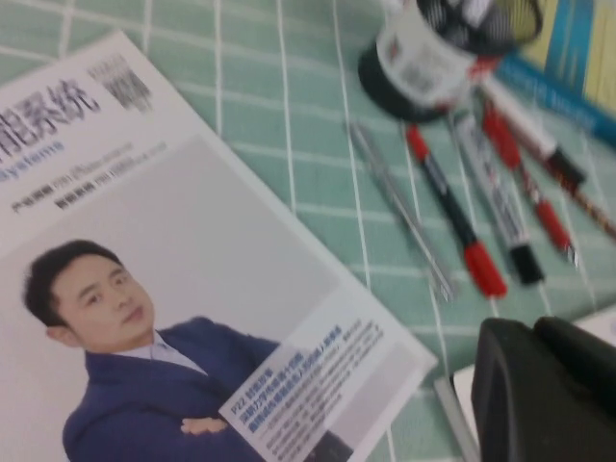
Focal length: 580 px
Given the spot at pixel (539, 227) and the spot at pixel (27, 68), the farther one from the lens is the spot at pixel (539, 227).
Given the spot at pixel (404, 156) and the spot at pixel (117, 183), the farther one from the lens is the spot at pixel (404, 156).
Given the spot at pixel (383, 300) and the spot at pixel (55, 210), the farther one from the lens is the spot at pixel (383, 300).
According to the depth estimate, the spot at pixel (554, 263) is 43.3 cm from the camera.
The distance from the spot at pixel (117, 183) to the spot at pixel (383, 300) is 17.1 cm.
